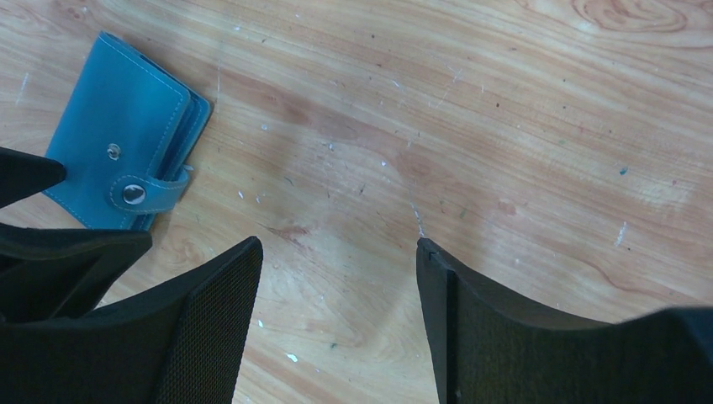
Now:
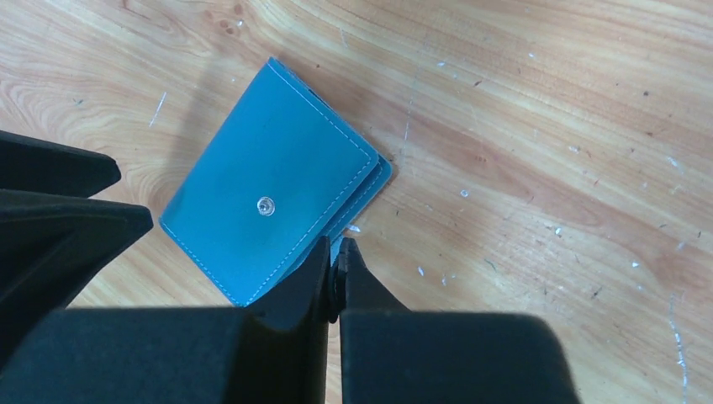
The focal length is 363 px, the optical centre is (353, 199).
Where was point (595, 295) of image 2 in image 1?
[361, 191]
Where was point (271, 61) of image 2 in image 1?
[101, 33]
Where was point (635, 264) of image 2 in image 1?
[383, 163]
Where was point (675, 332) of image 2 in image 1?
[415, 210]
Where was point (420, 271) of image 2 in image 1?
[240, 194]
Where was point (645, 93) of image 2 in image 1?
[372, 36]
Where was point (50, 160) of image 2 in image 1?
moved
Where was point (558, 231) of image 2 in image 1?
[331, 146]
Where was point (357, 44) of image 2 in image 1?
[176, 19]
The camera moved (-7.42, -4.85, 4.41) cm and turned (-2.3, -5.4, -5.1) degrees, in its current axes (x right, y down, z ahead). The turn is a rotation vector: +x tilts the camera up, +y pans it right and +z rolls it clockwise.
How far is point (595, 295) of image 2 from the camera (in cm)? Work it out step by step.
In image 1: (361, 191)
Lens distortion: small
Without the rotation = (361, 191) rotated by (2.3, 5.4, 5.1) degrees = (397, 179)
Shift in x = 397 - 595 = -198 px
Pixels from centre = 397 - 353 = 44 px
Depth = (focal length * move right - pixels from centre * move ahead) / shift = (363 * (-7.42) - 44 * 4.41) / (-198) = (-2693.46 - 194.04) / (-198) = -2887.5 / (-198) = 14.6 cm
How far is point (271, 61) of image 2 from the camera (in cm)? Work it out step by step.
In image 1: (101, 33)
Lens distortion: small
Without the rotation = (101, 33) rotated by (2.3, 5.4, 5.1) degrees = (160, 5)
Shift in x = 160 - 271 = -111 px
Pixels from centre = 160 - 353 = -193 px
Depth = (focal length * move right - pixels from centre * move ahead) / shift = (363 * (-7.42) - (-193) * 4.41) / (-111) = (-2693.46 - (-851.13)) / (-111) = -1842.33 / (-111) = 16.6 cm
